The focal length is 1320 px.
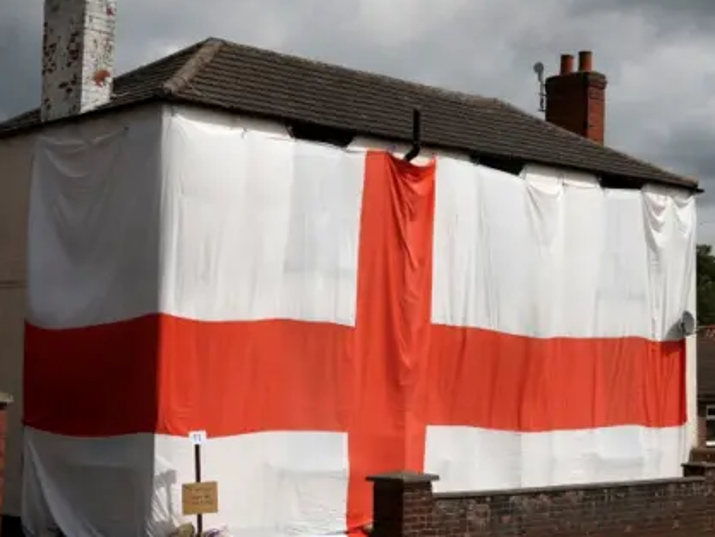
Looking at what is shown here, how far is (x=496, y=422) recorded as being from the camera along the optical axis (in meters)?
21.6

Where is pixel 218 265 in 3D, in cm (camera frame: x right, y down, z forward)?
(-191, -5, 1826)

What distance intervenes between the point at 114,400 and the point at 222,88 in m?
4.72

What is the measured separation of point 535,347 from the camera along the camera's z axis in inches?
879

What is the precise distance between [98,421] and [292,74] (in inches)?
260

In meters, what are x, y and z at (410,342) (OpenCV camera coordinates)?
(0.82, 1.13, 20.25)

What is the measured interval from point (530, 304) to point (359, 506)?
501cm

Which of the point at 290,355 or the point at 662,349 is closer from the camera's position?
the point at 290,355

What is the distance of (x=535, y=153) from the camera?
75.8 ft

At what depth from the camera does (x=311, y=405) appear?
19.0 metres

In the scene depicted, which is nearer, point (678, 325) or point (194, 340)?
point (194, 340)

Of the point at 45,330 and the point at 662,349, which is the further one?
the point at 662,349

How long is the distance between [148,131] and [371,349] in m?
4.65

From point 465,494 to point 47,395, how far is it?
23.3ft

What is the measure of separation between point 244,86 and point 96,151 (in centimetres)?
237

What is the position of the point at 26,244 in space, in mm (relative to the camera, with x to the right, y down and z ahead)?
(-5043, -368, 20440)

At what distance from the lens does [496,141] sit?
75.2ft

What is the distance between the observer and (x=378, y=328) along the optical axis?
20.0 meters

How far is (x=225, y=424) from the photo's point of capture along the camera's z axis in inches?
712

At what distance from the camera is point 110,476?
1807cm

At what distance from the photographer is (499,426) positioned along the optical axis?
71.0 feet
